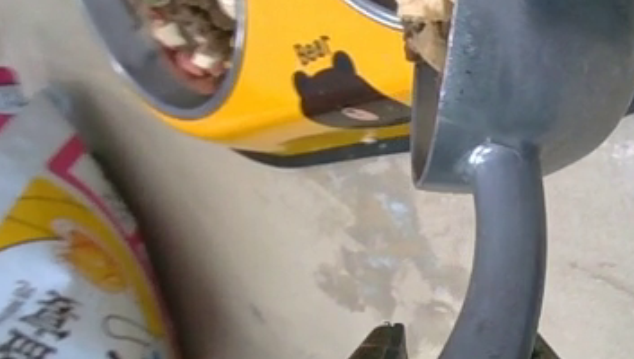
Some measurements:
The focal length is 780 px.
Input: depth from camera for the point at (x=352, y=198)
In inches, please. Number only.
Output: 14.9
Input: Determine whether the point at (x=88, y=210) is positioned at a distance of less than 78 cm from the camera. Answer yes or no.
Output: yes
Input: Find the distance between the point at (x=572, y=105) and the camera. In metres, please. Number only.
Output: 0.132
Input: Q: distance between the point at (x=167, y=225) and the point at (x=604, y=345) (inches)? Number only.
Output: 12.7
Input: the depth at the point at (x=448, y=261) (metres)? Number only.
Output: 0.343
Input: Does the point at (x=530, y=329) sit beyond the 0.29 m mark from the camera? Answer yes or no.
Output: no
